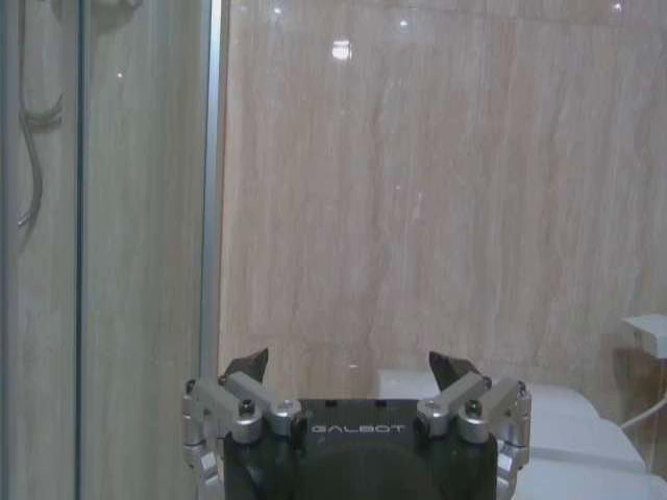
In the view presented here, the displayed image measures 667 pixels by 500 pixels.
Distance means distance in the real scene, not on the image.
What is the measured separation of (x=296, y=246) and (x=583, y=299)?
2.245 ft

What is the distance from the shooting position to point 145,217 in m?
0.774

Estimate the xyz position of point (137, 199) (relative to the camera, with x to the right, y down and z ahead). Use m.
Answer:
(-0.455, -0.097, 0.775)

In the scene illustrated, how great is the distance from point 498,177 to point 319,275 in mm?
451

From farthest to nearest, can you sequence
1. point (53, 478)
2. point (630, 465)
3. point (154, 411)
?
point (53, 478) → point (154, 411) → point (630, 465)

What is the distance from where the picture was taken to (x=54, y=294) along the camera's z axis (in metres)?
0.822

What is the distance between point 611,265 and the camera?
0.790m

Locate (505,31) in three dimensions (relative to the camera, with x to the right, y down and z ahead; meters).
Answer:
(0.398, -0.394, 0.790)

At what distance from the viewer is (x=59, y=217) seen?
0.809m

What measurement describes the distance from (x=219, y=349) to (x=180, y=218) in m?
0.260

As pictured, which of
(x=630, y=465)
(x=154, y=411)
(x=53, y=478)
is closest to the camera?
(x=630, y=465)

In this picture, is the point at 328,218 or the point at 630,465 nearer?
the point at 630,465

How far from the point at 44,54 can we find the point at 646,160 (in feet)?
4.633

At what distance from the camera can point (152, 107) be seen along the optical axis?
0.767m

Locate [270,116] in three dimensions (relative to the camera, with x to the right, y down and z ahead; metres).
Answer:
(-0.160, -0.255, 0.826)

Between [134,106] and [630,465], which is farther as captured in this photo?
[134,106]

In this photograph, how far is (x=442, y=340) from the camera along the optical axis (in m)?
0.809

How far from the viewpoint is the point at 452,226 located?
792 millimetres

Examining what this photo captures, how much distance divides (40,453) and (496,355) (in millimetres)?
1130

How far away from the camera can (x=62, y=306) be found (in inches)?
32.23

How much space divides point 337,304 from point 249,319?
0.714ft

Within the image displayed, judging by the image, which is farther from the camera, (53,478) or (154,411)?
(53,478)

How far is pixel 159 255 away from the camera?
767mm
